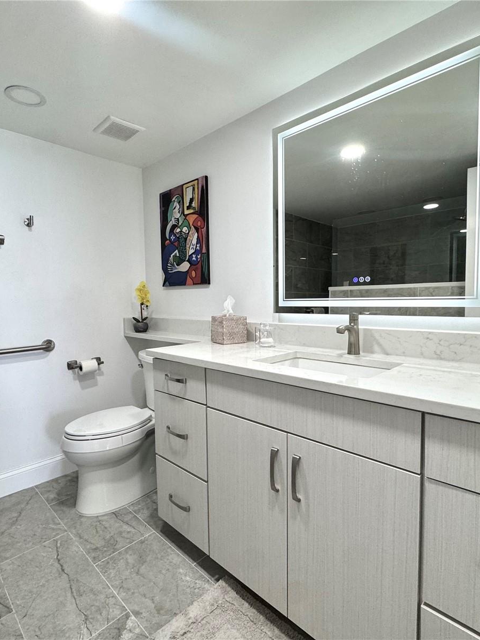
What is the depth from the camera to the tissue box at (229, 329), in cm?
183.1
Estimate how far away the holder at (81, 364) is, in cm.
232.5
